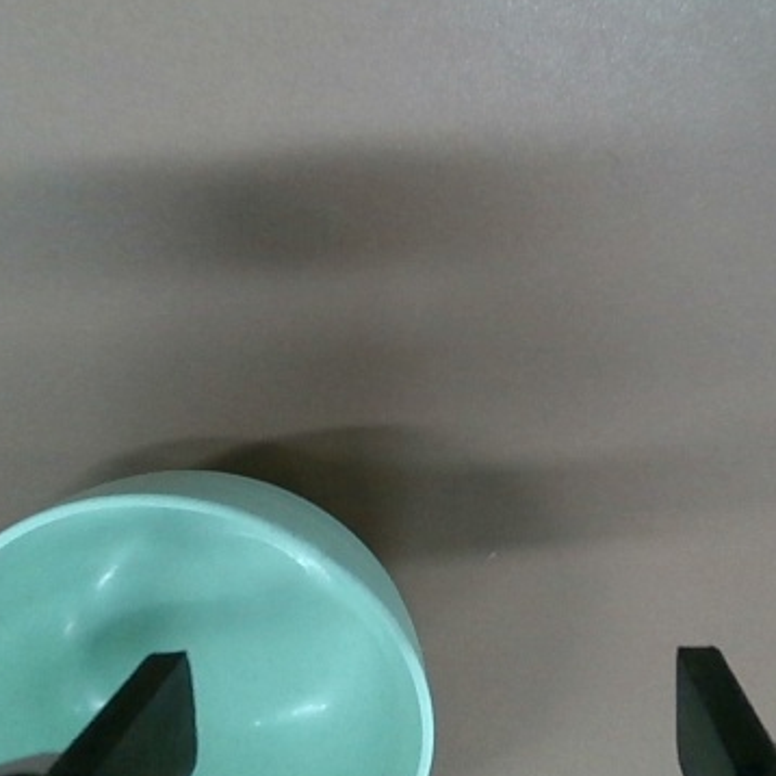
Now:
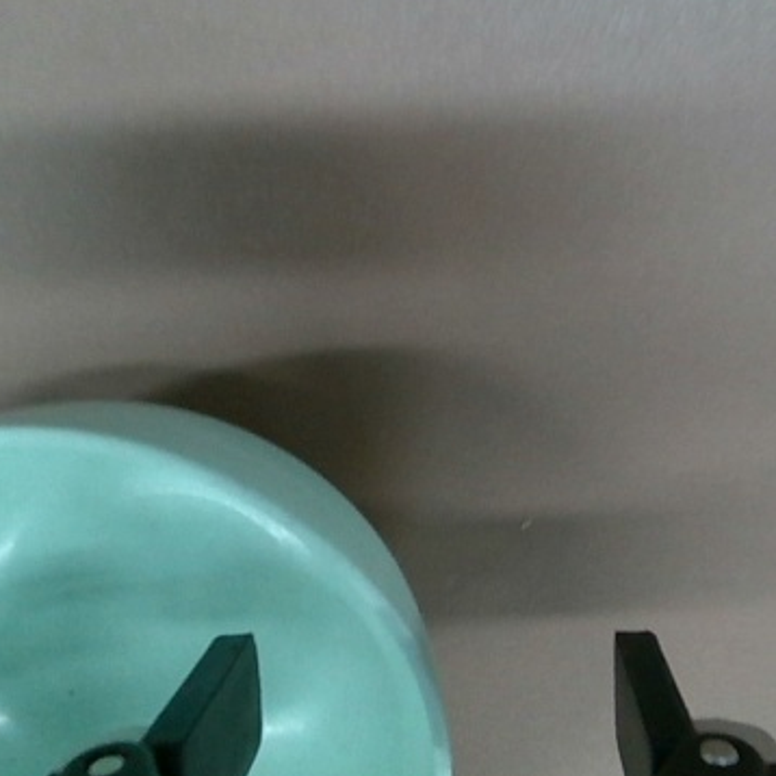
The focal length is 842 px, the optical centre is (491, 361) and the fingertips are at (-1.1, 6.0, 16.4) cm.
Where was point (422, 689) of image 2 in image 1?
[415, 680]
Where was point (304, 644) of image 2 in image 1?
[324, 646]
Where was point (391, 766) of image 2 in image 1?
[391, 740]
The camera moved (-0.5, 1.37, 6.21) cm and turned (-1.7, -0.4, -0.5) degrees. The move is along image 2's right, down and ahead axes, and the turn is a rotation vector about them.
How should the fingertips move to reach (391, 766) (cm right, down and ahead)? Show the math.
Match in image 1: (391, 740)
Lens distortion: small
Without the rotation = (391, 740) rotated by (1.7, 0.4, 0.5) degrees = (395, 709)
Disparity in y = 709 − 766 = -57 px
Pixels from centre = 709 − 361 = 348 px
Depth = (focal length × move down − pixels from centre × move ahead) / disparity = (842 × 1.37 − 348 × 6.21) / (-57) = (1153.54 − 2161.08) / (-57) = -1007.54 / (-57) = 17.7 cm
Right of the camera = (x − centre x) × depth / focal length = (391 − 491) × 17.7 / 842 = -2.1 cm
Down from the camera = (y − centre y) × depth / focal length = (766 − 361) × 17.7 / 842 = 8.5 cm
Offset = (right, down, depth) − fingertips = (-2.1, 8.5, 17.7) − (-1.1, 6.0, 16.4) = (-1.0, 2.5, 1.3) cm
Would the fingertips close on that exact spot? no
